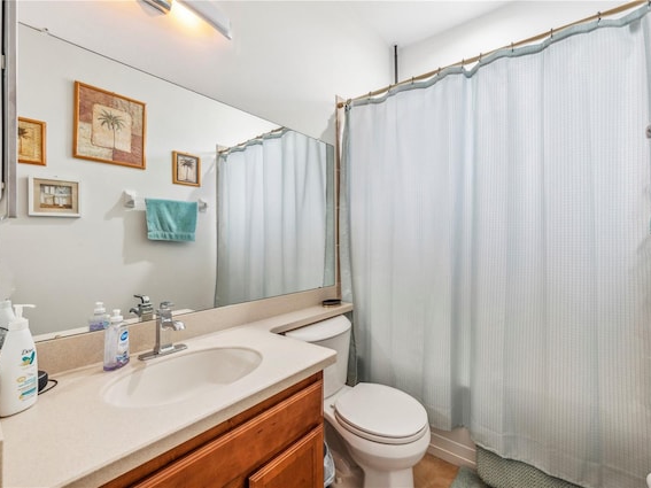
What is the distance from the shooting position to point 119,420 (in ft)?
2.29

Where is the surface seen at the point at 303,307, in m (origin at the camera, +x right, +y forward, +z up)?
(-0.12, 1.73, -0.35)

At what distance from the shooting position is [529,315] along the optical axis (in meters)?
1.32

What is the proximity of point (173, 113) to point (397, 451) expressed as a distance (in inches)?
62.1

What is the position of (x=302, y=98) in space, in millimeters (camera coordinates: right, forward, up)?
(-123, 1738, 821)

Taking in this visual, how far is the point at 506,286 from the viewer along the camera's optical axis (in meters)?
1.37

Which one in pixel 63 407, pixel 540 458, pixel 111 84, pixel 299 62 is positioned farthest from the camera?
pixel 299 62

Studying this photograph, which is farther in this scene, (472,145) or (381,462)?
(472,145)

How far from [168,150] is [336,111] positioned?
1113 millimetres

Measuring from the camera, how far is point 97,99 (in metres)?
1.05

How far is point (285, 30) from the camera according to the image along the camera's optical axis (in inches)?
64.0

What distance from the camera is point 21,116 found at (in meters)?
0.91

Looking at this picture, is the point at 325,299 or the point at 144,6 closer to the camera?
the point at 144,6

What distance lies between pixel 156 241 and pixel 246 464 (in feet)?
2.67

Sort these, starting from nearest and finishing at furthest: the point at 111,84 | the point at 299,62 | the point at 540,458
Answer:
the point at 111,84 → the point at 540,458 → the point at 299,62

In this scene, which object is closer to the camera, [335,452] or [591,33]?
[591,33]

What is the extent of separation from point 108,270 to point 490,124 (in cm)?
169

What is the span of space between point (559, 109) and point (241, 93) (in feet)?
4.64

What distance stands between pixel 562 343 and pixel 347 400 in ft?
3.17

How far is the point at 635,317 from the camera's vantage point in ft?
3.61

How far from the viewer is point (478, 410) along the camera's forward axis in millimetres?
1457

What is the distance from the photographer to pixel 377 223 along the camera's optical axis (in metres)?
1.79

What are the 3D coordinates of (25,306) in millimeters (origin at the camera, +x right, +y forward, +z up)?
(-793, 863, -165)
